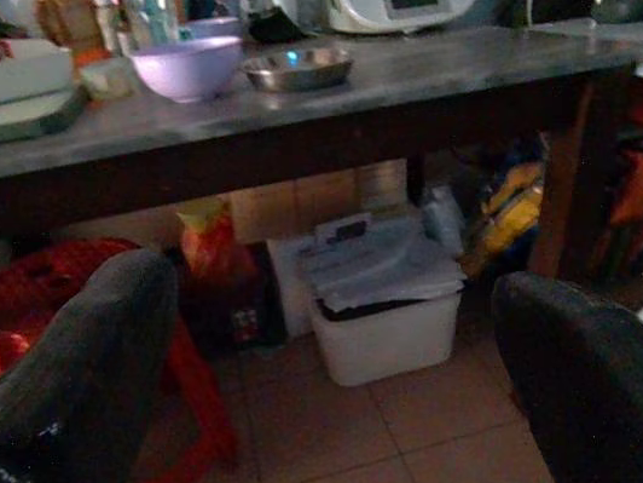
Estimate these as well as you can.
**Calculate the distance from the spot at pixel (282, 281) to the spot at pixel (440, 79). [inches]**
approx. 28.0 in

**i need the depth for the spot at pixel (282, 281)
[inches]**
approx. 46.7 in

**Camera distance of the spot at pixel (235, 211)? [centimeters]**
approx. 110.4 cm

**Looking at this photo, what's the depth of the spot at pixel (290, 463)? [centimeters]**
approx. 96.4 cm

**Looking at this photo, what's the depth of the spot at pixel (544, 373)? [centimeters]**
approx. 8.5 cm

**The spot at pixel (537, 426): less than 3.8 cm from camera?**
no

